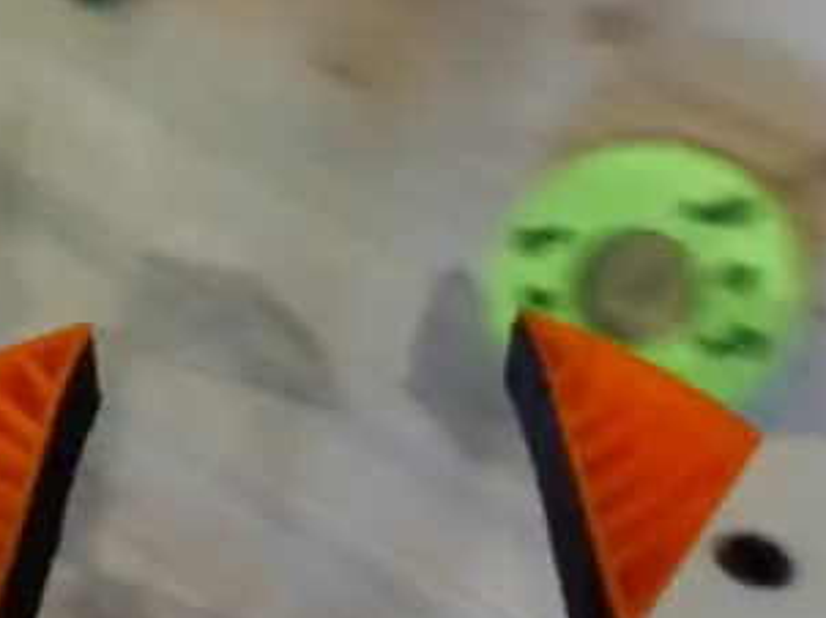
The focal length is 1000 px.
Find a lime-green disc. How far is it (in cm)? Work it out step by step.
Position in the image: (649, 247)
Edge pixels: (510, 216), (807, 302)
Size in the image = sqrt((807 - 510)^2 + (302 - 216)^2) = 309 px
Actual size ≈ 8.7 cm
Distance from the camera = focal length * actual size / size in the image = 1000 * 8.7 / 309 = 28.2 cm
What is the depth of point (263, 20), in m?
0.373
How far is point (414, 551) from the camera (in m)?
0.363
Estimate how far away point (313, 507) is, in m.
0.381
